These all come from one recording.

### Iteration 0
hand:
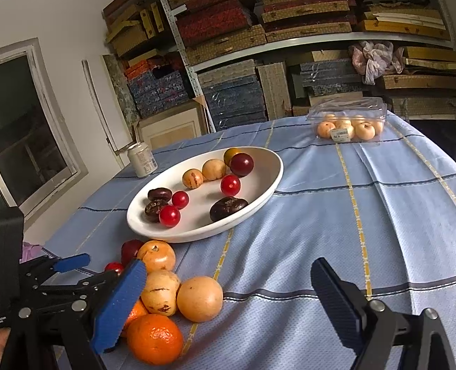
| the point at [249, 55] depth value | 122.7 cm |

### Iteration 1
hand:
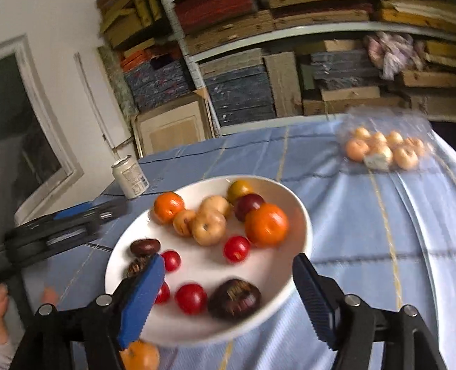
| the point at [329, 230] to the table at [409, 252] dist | 10.2 cm |
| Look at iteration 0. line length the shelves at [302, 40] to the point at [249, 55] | 36.3 cm |
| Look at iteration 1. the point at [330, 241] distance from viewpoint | 21.7 cm |
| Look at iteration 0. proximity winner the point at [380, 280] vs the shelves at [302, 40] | the point at [380, 280] |
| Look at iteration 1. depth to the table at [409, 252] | 16.2 cm |
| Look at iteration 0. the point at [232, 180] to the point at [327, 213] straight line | 13.8 cm |
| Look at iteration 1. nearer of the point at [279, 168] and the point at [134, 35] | the point at [279, 168] |
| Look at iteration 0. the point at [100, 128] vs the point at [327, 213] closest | the point at [327, 213] |
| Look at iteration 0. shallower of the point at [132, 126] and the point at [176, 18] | the point at [176, 18] |
